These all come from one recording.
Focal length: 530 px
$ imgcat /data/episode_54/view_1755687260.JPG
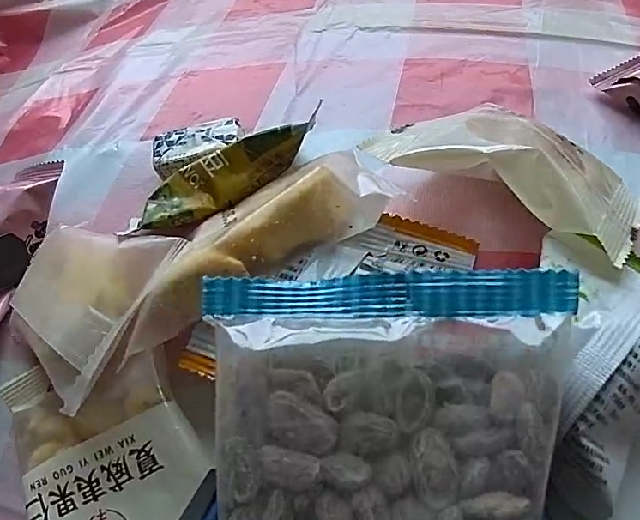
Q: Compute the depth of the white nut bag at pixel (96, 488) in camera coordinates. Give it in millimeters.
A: 120 millimetres
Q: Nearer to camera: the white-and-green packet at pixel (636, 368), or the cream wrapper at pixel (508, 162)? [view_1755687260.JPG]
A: the white-and-green packet
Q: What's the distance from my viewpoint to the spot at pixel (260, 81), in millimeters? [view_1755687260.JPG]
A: 238 millimetres
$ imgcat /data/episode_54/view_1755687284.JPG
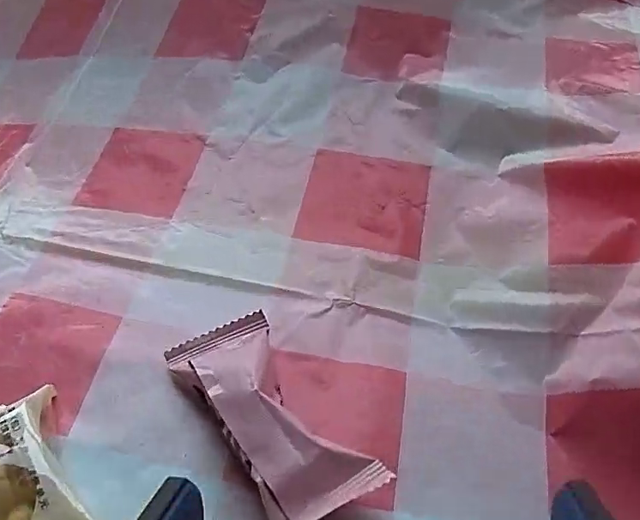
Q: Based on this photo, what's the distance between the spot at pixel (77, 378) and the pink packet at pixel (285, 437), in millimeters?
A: 86 millimetres
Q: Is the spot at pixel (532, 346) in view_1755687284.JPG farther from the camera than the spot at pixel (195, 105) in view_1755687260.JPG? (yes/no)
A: no
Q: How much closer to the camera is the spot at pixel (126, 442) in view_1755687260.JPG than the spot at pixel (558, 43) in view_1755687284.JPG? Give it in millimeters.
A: 147 millimetres
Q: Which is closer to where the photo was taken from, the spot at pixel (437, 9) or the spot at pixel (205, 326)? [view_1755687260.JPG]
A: the spot at pixel (205, 326)
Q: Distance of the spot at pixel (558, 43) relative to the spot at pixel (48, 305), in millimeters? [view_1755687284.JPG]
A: 298 millimetres
